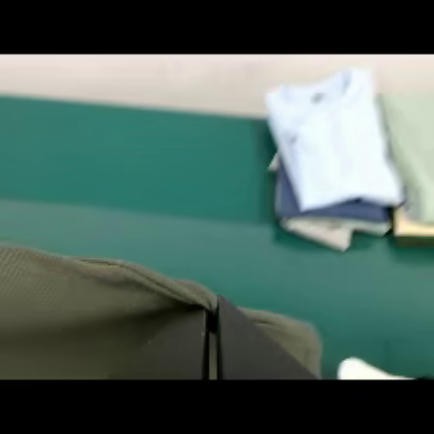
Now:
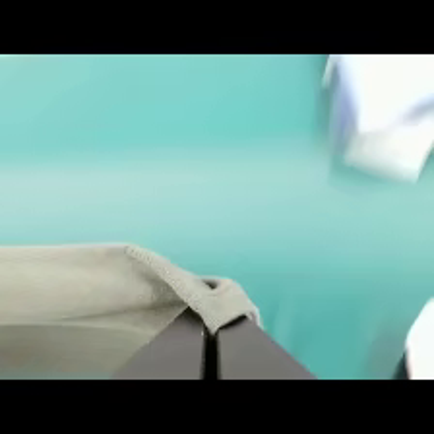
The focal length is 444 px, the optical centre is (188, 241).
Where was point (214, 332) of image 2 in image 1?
on the gripper
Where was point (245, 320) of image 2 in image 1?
on the gripper
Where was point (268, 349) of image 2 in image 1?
on the gripper
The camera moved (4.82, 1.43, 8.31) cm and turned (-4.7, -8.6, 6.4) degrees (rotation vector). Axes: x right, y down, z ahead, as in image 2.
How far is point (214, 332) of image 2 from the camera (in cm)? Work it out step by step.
Same point in image 1: it moves with the camera, so can't triangulate
Estimated depth: about 13.9 cm
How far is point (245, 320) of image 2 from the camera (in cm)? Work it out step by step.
Same point in image 1: it moves with the camera, so can't triangulate
Estimated depth: about 14.3 cm
